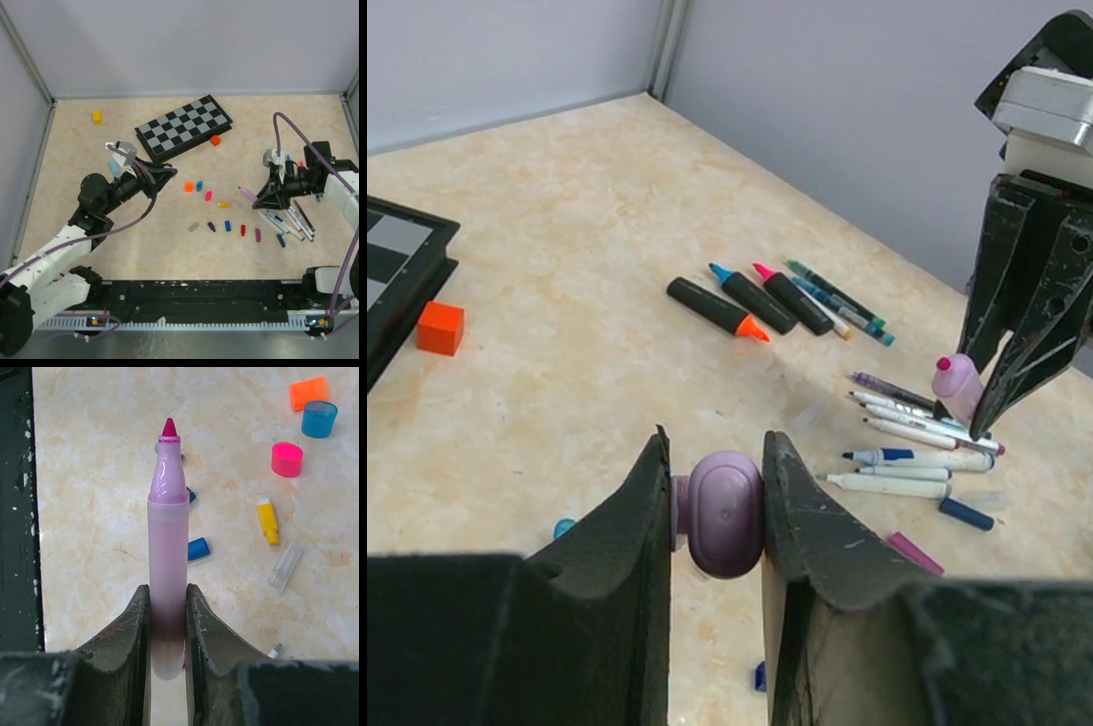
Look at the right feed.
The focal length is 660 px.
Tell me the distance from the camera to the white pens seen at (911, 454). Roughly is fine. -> ~51 centimeters.
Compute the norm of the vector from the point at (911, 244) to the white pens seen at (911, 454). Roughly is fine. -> ~38 centimeters.
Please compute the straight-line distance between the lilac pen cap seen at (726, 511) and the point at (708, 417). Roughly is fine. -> ~37 centimeters.
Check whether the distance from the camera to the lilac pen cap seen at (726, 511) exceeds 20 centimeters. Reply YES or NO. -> NO.
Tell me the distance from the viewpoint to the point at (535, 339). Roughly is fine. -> ~49 centimeters.
